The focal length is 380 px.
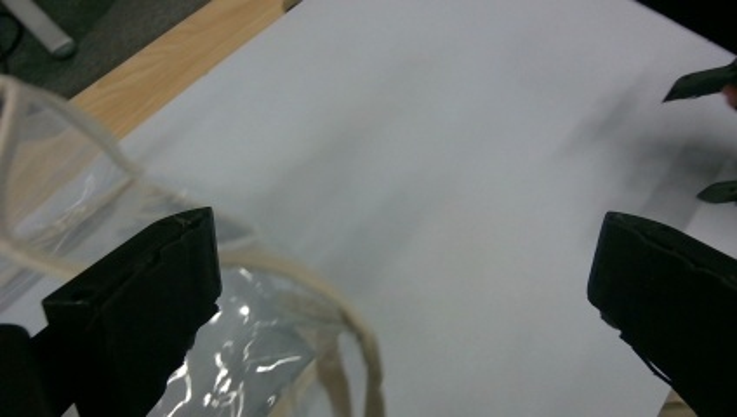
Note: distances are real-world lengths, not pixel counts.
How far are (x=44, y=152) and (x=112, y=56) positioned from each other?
1.12 metres

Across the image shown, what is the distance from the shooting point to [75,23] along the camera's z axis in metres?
1.27

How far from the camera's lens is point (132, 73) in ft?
1.33

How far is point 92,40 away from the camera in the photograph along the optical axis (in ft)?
4.08

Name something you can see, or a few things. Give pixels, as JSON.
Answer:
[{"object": "crinkled clear plastic bag", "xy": [251, 346]}]

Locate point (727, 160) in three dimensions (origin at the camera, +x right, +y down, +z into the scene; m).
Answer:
(0.355, -0.046, 0.368)

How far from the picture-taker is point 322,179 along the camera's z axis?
1.134ft

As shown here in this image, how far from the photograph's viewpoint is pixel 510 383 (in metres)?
0.29

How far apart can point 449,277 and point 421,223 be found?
5.2 cm

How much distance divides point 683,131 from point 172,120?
0.51 metres

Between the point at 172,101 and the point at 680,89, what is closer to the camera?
the point at 680,89

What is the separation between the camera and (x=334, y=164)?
35.2cm

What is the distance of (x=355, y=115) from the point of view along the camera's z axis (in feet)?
1.22

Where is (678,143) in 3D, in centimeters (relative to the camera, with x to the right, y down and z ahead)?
(31.3, -6.5, 37.4)

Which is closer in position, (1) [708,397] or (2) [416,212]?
(1) [708,397]

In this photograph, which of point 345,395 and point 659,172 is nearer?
point 345,395

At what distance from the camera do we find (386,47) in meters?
0.40

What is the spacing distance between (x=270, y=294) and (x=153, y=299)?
24.7cm
